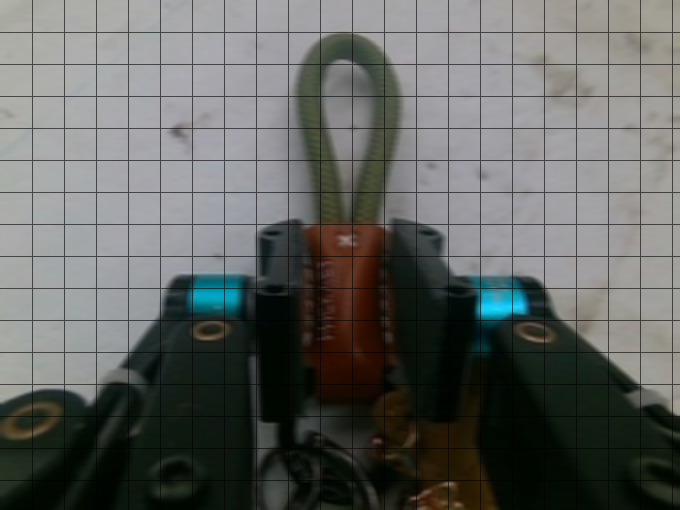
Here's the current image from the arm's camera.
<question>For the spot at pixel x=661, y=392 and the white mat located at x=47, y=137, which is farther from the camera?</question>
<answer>The white mat located at x=47, y=137.</answer>
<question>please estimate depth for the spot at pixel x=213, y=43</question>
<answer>5.9 inches.</answer>
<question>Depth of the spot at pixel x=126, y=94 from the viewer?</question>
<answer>5.5 inches.</answer>
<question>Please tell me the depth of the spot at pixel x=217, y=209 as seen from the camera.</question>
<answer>4.9 inches.</answer>
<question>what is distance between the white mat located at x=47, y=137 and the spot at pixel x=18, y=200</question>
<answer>0.9 inches.</answer>
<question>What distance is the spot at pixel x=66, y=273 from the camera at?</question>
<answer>4.5 inches.</answer>
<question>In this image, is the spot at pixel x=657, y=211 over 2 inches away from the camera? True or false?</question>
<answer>True.</answer>
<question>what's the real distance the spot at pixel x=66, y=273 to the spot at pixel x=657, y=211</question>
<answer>6.1 inches.</answer>
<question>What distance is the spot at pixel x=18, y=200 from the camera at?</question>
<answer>4.9 inches.</answer>
